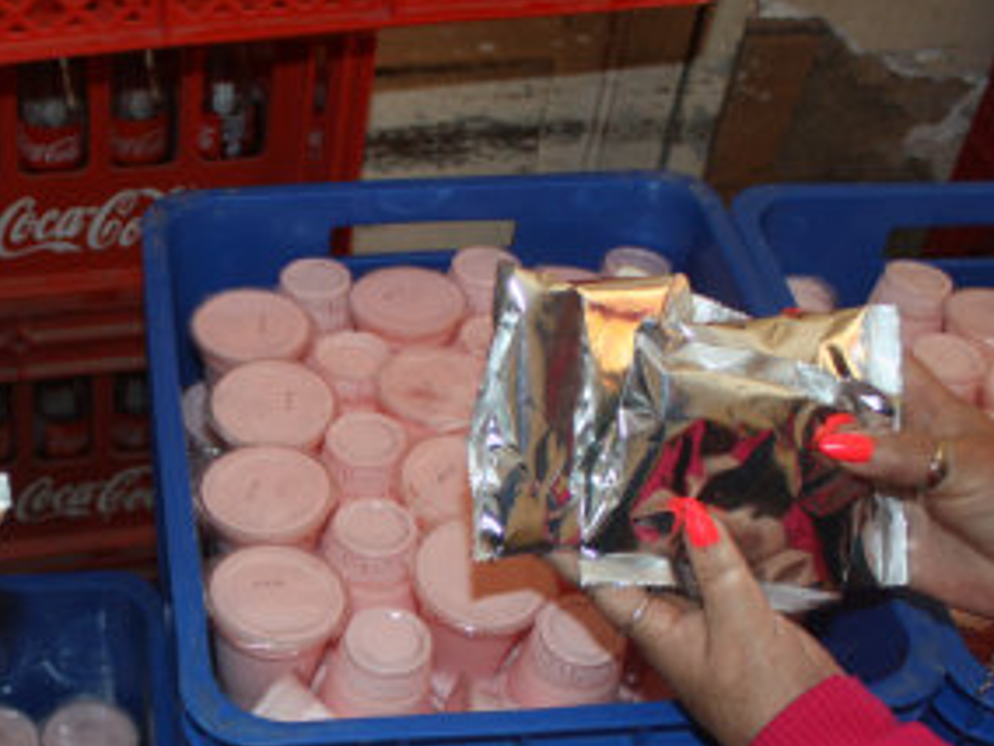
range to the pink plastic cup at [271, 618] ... 90.6 cm
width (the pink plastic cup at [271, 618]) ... 7.8 cm
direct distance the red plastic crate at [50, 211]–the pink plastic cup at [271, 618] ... 47.7 cm
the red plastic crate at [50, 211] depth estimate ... 127.2 cm
